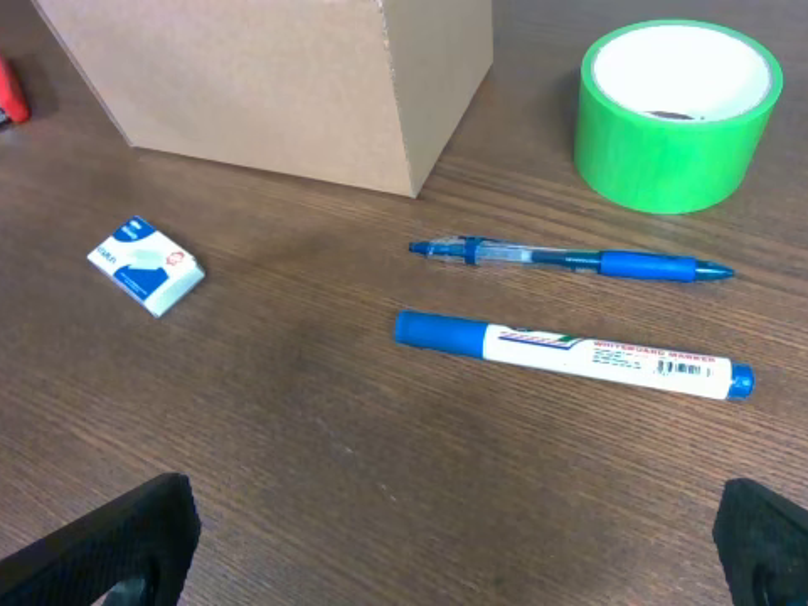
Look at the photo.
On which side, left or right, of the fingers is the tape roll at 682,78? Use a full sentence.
Horizontally, the tape roll at 682,78 is offset from the gripper to the right.
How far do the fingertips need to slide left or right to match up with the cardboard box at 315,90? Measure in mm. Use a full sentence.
Lining my fingers up with the cardboard box at 315,90 takes a sideways move of 66 millimeters to the left.
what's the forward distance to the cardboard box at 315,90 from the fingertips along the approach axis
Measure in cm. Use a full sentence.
The forward distance from the fingertips along the tool axis to the cardboard box at 315,90 is 19.1 centimeters.
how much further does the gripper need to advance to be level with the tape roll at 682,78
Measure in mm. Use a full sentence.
Projected onto the approach axis, the distance from the fingertips to the tape roll at 682,78 comes to 244 millimeters.
